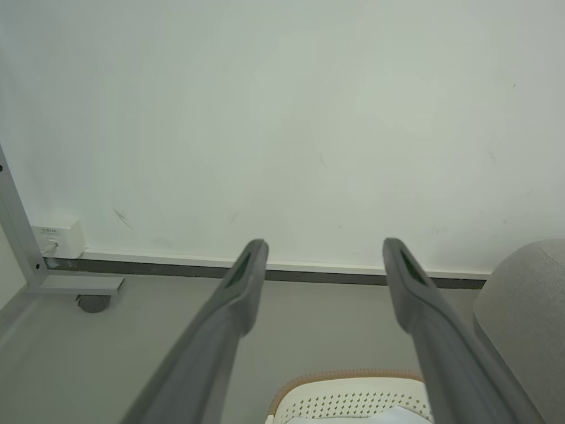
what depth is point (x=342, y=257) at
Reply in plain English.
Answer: Somewhere near 80.3 centimetres.
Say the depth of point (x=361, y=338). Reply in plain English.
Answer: That's 67.7 centimetres.
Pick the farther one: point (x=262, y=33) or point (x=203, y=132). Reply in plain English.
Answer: Probably point (x=203, y=132).
